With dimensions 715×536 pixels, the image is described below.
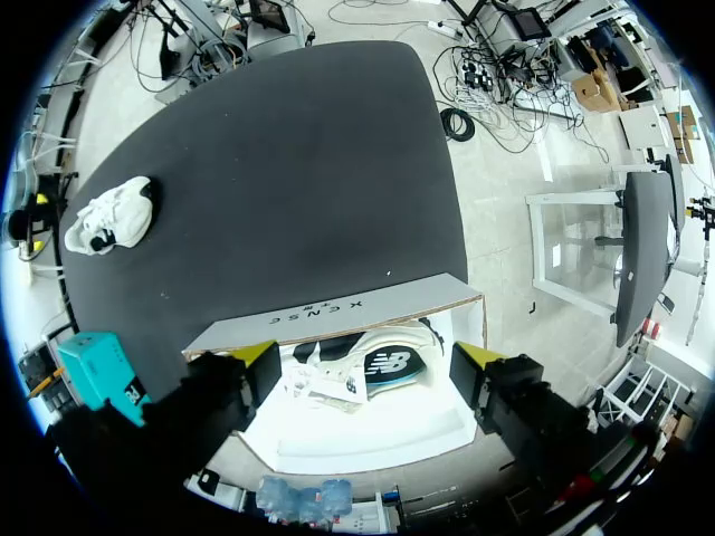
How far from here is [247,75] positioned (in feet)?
0.829

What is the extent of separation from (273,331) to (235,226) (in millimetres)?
159

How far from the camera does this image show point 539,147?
1032mm

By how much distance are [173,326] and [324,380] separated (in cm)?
31.8

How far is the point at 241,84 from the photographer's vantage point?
0.256 metres

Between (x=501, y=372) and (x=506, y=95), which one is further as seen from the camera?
(x=506, y=95)

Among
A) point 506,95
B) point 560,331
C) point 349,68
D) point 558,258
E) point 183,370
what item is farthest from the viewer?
point 560,331

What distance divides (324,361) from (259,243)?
17.9 cm

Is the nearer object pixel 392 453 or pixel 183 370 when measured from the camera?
pixel 392 453

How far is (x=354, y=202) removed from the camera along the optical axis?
0.303 metres

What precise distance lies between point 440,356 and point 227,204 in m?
0.346

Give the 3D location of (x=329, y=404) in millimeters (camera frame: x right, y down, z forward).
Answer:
(-40, 168, 240)

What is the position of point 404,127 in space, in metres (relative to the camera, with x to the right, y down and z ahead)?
(0.059, -0.188, 0.287)

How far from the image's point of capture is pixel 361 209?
0.305m

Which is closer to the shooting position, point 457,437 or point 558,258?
point 457,437

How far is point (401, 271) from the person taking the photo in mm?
323

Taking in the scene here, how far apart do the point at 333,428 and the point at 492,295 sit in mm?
1138

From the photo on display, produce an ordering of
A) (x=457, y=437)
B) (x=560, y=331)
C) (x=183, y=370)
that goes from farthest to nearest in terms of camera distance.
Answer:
(x=560, y=331), (x=183, y=370), (x=457, y=437)

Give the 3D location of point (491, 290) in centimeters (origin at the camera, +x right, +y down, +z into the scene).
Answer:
(71.9, 15.7, 117.6)

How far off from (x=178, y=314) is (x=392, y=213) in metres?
0.400

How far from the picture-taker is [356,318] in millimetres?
248

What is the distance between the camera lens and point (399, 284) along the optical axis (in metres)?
0.325

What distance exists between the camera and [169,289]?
12.11 inches
